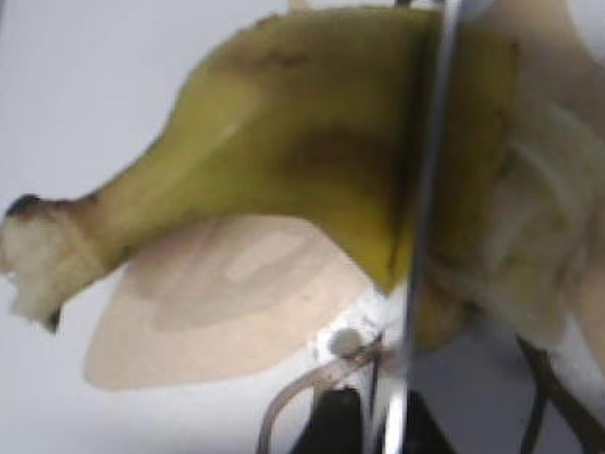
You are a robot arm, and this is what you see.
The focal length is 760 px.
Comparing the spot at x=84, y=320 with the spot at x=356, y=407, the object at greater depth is the spot at x=84, y=320.
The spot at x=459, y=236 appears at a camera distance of 11cm.
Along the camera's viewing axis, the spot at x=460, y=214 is 11cm out.
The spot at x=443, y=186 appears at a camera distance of 11cm.
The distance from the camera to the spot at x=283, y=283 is 13cm.
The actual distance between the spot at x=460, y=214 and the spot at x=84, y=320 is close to 7cm.
